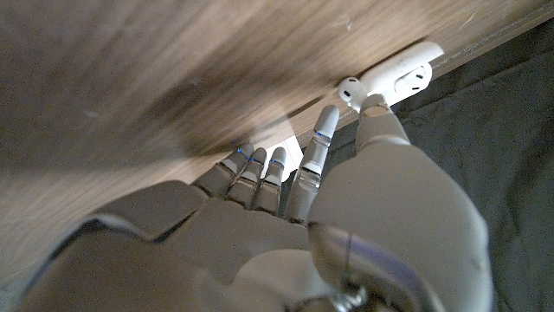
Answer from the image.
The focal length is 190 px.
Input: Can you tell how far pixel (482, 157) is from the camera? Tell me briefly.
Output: The camera is separated from pixel (482, 157) by 52 cm.
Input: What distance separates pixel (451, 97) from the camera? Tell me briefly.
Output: Pixel (451, 97) sits 54 cm from the camera.
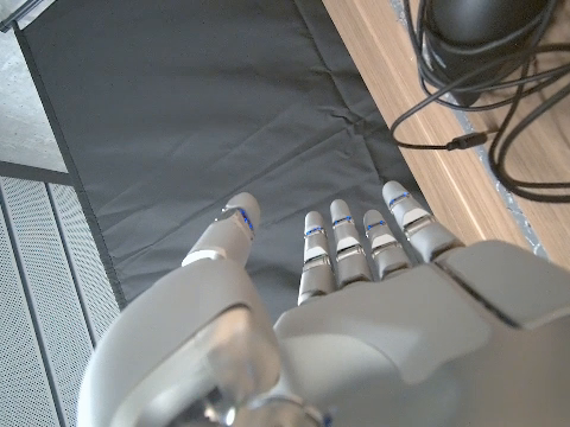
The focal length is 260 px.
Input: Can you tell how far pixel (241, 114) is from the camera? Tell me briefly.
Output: The camera is separated from pixel (241, 114) by 64 cm.
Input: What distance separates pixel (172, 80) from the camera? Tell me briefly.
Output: Pixel (172, 80) sits 71 cm from the camera.
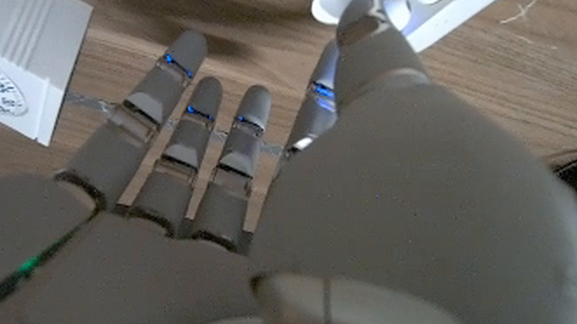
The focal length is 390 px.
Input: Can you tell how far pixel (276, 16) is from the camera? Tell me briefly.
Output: The camera is separated from pixel (276, 16) by 18 cm.
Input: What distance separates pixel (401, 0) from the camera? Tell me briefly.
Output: Pixel (401, 0) sits 14 cm from the camera.
